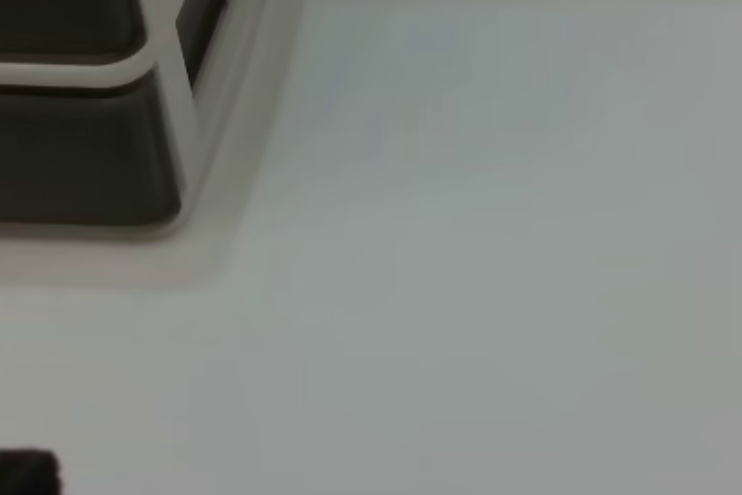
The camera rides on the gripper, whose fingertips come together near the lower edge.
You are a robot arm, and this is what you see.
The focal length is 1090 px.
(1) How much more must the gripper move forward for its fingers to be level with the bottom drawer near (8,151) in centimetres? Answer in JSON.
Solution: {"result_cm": 33.4}
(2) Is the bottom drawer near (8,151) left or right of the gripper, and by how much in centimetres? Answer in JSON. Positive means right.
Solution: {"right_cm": -16.3}
